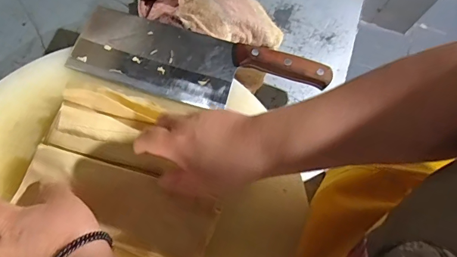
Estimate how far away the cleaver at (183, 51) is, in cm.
47.6
